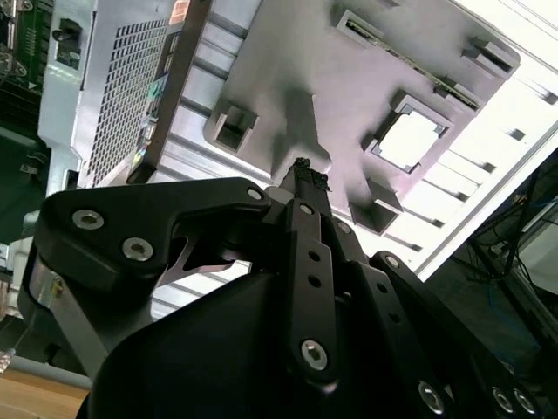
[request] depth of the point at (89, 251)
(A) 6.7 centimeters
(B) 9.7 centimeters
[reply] A
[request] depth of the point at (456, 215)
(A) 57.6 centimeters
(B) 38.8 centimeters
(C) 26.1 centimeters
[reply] B
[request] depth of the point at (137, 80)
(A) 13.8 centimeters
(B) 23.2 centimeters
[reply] B
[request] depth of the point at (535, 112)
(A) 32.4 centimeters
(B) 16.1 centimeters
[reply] A
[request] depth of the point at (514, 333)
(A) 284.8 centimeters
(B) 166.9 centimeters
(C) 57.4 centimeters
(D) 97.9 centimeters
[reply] B
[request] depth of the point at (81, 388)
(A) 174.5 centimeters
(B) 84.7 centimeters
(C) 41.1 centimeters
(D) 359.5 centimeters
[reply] B
